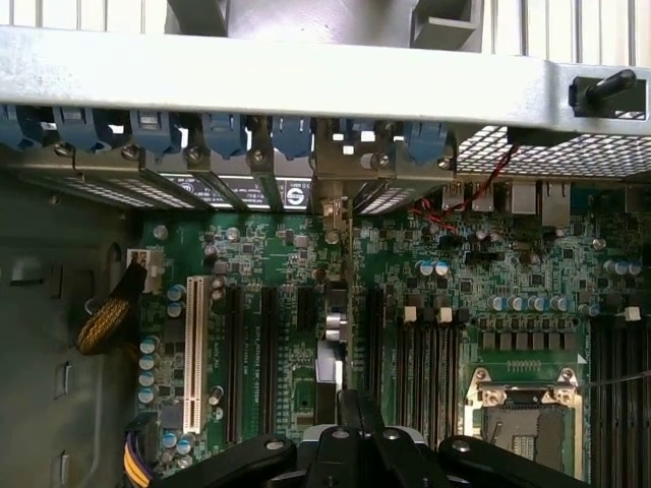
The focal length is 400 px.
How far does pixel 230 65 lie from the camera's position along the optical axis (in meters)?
0.086

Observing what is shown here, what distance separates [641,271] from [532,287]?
7.4 centimetres

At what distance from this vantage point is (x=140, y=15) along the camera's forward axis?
258 mm

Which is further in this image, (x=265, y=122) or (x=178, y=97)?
(x=265, y=122)

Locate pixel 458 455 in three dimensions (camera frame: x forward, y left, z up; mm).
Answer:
(98, -33, -51)

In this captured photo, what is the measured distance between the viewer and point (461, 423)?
0.787 ft

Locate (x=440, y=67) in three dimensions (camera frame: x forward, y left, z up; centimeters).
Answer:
(9.0, -2.6, 4.1)

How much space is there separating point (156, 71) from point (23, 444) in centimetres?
14.6

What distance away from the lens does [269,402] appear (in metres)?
0.232

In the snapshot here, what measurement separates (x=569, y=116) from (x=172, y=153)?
0.359 feet

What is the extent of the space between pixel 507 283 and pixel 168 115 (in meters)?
0.215

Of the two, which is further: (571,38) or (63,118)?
(571,38)

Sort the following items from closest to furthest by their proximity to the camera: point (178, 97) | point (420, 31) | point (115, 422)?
1. point (178, 97)
2. point (115, 422)
3. point (420, 31)

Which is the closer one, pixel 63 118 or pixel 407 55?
pixel 407 55

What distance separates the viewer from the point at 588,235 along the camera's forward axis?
25.2 centimetres

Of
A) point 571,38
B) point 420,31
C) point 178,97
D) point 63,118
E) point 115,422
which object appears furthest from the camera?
point 571,38

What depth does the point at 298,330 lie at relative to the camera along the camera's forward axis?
0.234 metres

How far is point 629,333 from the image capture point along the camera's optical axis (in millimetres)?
245

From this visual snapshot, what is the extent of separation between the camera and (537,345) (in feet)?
0.785

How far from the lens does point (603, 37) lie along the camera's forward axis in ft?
0.934

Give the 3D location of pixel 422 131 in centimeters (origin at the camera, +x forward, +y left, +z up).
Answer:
(11.8, -2.9, 3.4)

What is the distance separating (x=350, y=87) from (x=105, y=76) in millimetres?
52

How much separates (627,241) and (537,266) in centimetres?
6.3
